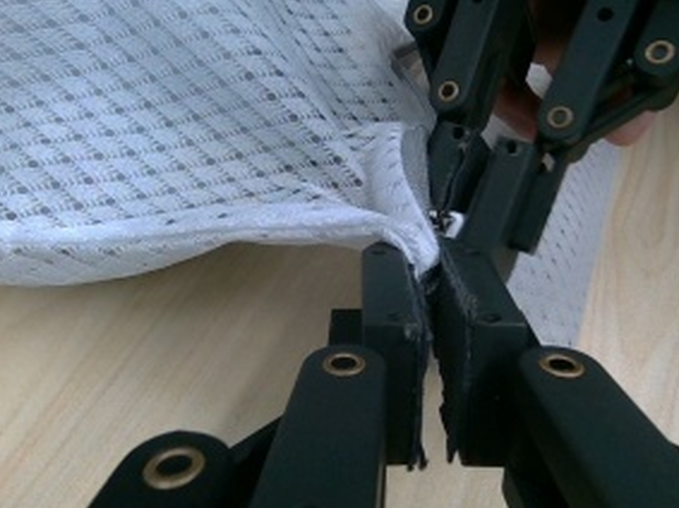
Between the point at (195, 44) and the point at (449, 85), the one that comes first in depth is the point at (449, 85).
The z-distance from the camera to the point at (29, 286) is 17.1 cm.
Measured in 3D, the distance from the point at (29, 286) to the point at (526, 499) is 16.2 cm.
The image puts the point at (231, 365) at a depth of 15.7 cm.
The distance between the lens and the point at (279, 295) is 17.1 cm.
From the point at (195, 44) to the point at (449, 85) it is 7.3 cm.
